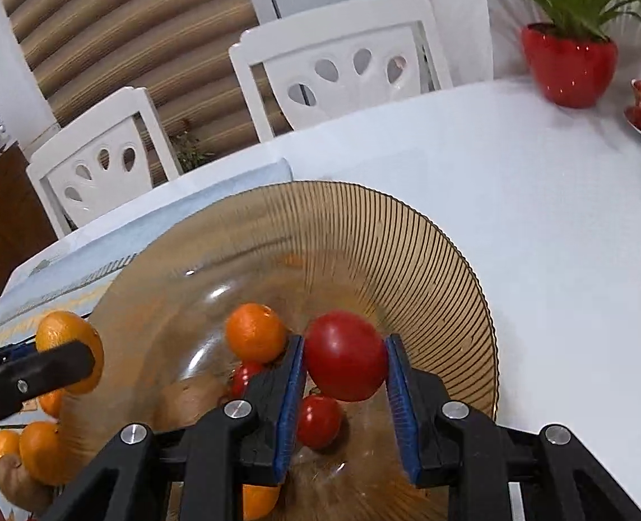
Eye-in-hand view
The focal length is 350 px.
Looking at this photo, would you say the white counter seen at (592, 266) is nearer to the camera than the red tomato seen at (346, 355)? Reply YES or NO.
NO
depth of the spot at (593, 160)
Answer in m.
0.297
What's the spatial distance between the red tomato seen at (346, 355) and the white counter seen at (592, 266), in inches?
9.5
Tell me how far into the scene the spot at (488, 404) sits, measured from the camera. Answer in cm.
11.0
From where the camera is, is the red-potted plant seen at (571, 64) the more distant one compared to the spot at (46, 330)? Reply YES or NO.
YES
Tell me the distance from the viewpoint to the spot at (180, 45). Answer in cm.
134.3
